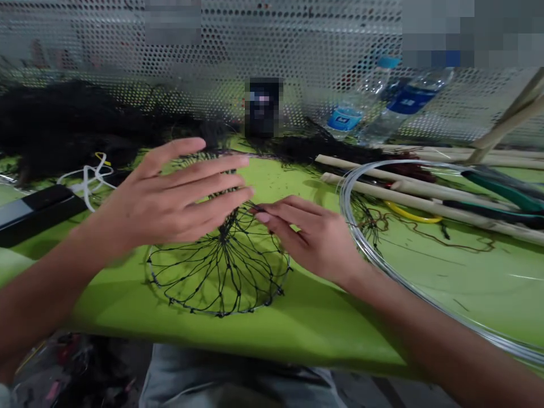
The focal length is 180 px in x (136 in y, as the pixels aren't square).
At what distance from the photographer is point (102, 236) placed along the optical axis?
0.118 m

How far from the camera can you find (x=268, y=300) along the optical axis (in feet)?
0.731

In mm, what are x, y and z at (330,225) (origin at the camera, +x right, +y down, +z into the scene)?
(50, 26, 186)

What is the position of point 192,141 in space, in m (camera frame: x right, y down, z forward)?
(-0.055, -0.058, 0.114)

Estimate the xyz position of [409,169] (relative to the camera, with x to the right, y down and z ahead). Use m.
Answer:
(0.300, -0.105, 0.516)

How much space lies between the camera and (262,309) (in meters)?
0.220

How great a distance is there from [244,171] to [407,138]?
55.5 centimetres

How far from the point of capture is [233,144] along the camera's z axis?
481 millimetres

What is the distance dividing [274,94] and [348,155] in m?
0.278

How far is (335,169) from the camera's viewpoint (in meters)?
0.469

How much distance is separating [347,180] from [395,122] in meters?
0.274

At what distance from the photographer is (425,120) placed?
0.815 m

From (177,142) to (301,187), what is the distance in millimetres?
325

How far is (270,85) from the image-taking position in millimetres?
471

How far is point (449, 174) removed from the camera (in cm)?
56.8

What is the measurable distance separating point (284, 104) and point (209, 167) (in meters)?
0.484

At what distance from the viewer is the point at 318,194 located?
0.406 meters

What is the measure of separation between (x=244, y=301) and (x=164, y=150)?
23.9 centimetres
